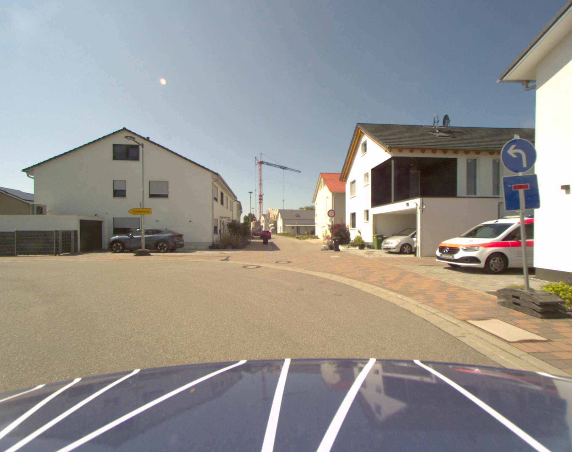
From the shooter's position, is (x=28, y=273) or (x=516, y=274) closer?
(x=516, y=274)

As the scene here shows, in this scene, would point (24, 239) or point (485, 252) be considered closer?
point (485, 252)

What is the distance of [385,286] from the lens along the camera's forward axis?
6.98 m

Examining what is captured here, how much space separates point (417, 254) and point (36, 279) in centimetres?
1590

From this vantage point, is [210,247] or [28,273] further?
[210,247]

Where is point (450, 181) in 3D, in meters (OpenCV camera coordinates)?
(10.79, -2.87, 16.31)

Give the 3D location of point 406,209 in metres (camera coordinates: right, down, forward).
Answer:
(6.67, -0.92, 13.81)

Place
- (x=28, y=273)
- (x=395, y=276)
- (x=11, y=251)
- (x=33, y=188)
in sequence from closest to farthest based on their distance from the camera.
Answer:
(x=395, y=276), (x=28, y=273), (x=11, y=251), (x=33, y=188)

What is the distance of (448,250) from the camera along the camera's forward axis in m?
8.18

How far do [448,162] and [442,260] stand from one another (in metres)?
10.9

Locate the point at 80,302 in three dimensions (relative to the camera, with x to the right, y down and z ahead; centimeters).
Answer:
(-493, 185, 604)

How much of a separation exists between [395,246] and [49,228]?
21.2 m

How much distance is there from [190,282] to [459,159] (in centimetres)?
1691

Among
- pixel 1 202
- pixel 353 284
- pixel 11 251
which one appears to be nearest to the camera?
pixel 353 284

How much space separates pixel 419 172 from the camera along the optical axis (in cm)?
1881

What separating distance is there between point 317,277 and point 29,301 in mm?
7790

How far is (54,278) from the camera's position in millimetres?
8939

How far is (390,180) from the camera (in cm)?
1857

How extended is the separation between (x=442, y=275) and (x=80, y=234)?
815 inches

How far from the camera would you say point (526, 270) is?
7464mm

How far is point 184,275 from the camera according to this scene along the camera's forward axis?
30.1 ft

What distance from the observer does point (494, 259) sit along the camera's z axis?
738 centimetres

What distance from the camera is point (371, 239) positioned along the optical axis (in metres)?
18.4
